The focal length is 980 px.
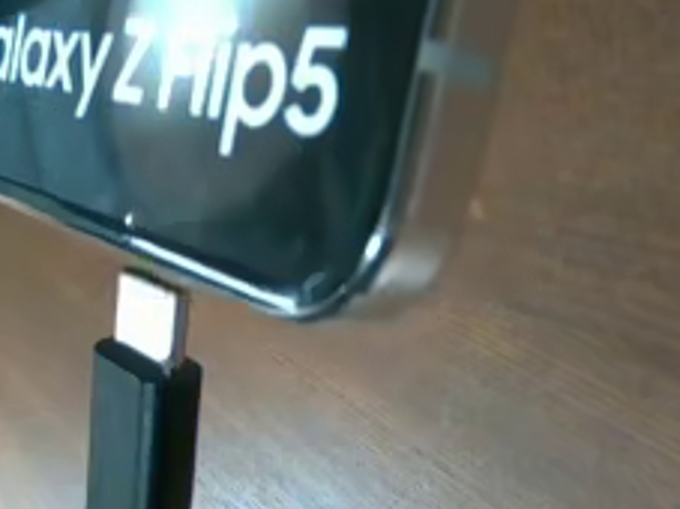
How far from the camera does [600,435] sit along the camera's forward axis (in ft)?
1.057

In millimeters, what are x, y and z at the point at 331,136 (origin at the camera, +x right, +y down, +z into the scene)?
(-1, -7, 63)

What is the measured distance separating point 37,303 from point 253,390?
238 millimetres

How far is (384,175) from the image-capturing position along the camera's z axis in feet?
0.196

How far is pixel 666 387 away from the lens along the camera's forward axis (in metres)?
0.312

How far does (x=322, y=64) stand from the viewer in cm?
6.3

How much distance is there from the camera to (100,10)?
81 mm

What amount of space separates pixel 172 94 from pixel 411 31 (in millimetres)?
22

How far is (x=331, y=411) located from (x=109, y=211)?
335 mm

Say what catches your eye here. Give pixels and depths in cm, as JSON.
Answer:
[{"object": "connector", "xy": [148, 423], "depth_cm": 8.4}]

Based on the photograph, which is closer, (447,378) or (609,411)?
(609,411)

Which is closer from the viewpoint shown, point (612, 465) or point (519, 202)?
point (612, 465)

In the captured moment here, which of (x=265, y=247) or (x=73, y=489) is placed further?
(x=73, y=489)

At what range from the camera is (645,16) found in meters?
0.354

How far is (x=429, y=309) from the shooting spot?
15.07 inches

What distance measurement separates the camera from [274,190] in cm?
6.6

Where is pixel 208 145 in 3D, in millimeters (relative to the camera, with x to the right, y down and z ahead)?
(-10, -8, 70)

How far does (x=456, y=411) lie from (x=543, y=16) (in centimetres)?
15.0
